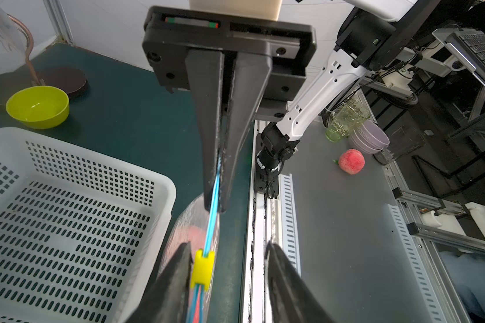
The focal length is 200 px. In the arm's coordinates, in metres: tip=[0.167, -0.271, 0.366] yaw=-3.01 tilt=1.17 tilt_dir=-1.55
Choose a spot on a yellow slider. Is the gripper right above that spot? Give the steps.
Yellow slider: at (203, 266)
Spot straight below the gripper: (184, 299)
Gap right in the image ≈ -0.014 m (measured in the arm's xy plane; from this camera angle, the point appears right of the landing spot)
Gap up in the image ≈ -0.006 m (measured in the arm's xy plane; from this camera angle, the point appears above the landing spot)
Image right, in the arm's axes = (cos(yaw), sin(yaw)) = (cos(-3.01), sin(-3.01)) = (-0.991, -0.131)
Image up, in the arm's axes = (-sin(yaw), cos(yaw)) = (0.131, -0.991)
Move = gap right × image right + gap up × image up = -0.014 × (-0.991, -0.131) + (-0.006) × (0.131, -0.991) = (0.013, 0.008) m
Goal = tip + move = (0.167, -0.271) + (0.013, 0.008) = (0.180, -0.263) m
Distance to move = √(0.013² + 0.008²) = 0.015 m
Lined up (within 0.02 m)? 0.015 < 0.02, so yes
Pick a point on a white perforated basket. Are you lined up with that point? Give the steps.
White perforated basket: at (154, 184)
Spot straight below the gripper: (184, 299)
Gap right in the image ≈ -0.089 m
Gap up in the image ≈ 0.165 m
Image right, in the arm's axes = (cos(yaw), sin(yaw)) = (cos(-3.01), sin(-3.01)) = (-0.991, -0.131)
Image up, in the arm's axes = (-sin(yaw), cos(yaw)) = (0.131, -0.991)
Move = gap right × image right + gap up × image up = -0.089 × (-0.991, -0.131) + 0.165 × (0.131, -0.991) = (0.110, -0.152) m
Goal = tip + move = (0.167, -0.271) + (0.110, -0.152) = (0.277, -0.423) m
Distance to move = √(0.110² + (-0.152)²) = 0.188 m
Lined up (within 0.02 m)? 0.188 ≥ 0.02, so no
